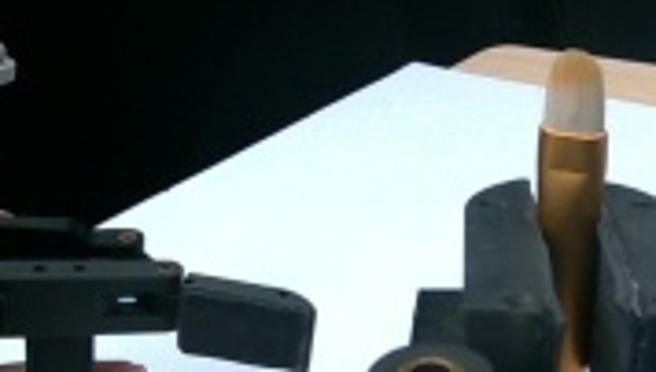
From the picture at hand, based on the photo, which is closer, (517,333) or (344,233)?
(517,333)

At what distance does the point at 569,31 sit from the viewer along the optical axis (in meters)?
1.700

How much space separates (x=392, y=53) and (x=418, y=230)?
1.326 meters

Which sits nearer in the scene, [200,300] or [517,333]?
[517,333]

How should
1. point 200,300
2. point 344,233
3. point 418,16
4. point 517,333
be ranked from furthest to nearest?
point 418,16 > point 344,233 > point 200,300 > point 517,333

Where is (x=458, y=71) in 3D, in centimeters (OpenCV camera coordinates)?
(11.0, -9.5, 66.0)

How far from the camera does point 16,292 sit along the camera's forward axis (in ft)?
0.767

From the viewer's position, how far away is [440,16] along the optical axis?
175.3 centimetres

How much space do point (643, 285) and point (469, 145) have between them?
47.1 cm

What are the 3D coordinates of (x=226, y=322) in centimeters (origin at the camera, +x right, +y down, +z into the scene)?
(-2.7, 3.9, 23.8)

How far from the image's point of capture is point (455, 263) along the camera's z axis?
42.1 cm

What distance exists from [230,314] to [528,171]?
29.4 cm

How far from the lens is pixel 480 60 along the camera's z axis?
2.371 ft

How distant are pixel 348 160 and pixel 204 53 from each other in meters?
0.914

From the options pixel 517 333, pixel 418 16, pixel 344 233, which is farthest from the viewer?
pixel 418 16

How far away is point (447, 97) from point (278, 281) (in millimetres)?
237

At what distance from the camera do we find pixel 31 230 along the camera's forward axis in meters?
0.249

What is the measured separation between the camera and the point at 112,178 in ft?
4.477

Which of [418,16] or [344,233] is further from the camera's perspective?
[418,16]

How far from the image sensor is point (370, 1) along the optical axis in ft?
5.509

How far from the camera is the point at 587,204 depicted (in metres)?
0.089

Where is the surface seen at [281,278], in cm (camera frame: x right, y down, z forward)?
(-2.3, 5.1, 45.9)

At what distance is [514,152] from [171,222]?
23.1cm
